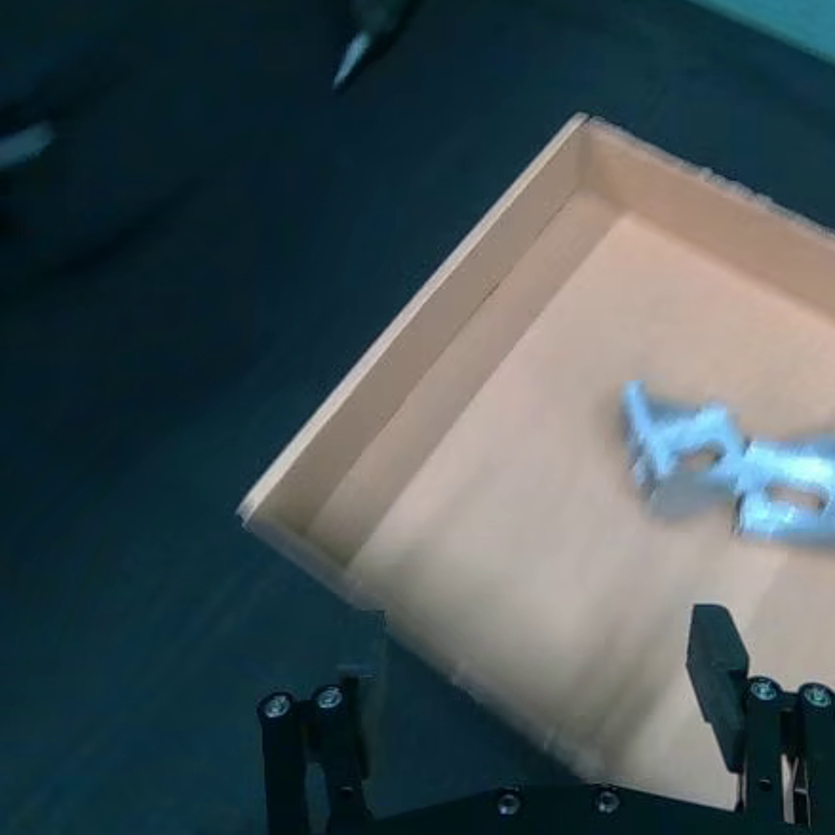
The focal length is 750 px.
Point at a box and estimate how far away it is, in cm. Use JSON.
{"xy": [455, 489], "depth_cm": 27.6}
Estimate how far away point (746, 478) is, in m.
0.27
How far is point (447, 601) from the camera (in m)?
0.26
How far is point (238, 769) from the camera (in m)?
0.24
